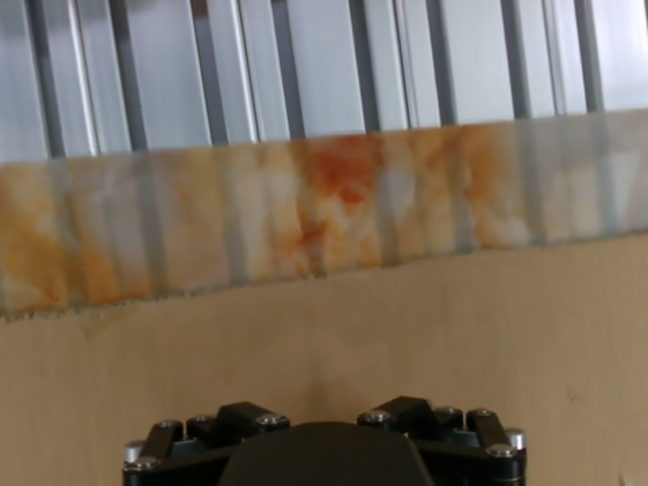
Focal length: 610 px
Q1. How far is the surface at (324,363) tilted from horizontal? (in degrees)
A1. 1

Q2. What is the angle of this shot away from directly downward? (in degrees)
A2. 5

